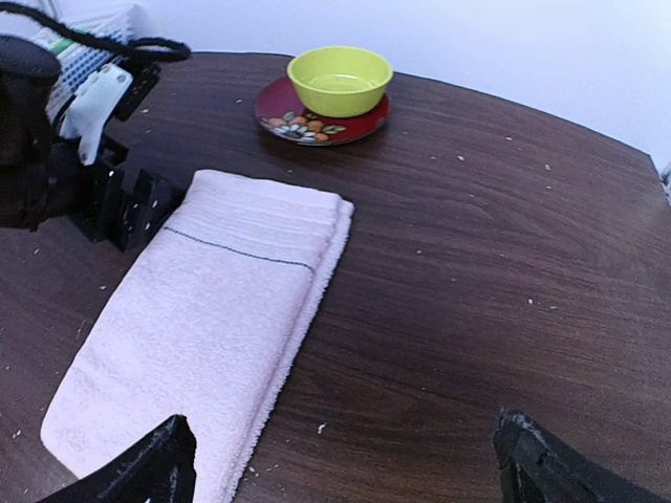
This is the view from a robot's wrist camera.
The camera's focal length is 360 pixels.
In the frame, is the pink towel at x=196, y=337 right or left of the jaws?
A: left
B: right
A

If the camera-carrying gripper advances 30 centimetres, do the fingertips travel past the point even with the bowl at x=341, y=83?
A: No
B: Yes
A

Would the plate at x=283, y=115 need to move right or left in this photo to end up aligned with the gripper?
A: left
B: right
B

Which way in the image, up or down, should the robot move the pink towel at x=196, y=337 to put it at the plate at x=283, y=115?
A: up
B: down
A

If someone slid the bowl at x=341, y=83 over to the pink towel at x=196, y=337, would it travel up or down in the frame?
A: down
B: up
A

Seen from the wrist camera, is moving the pink towel at x=196, y=337 toward the bowl at x=341, y=83 a move to the right or to the left?
A: left
B: right
B

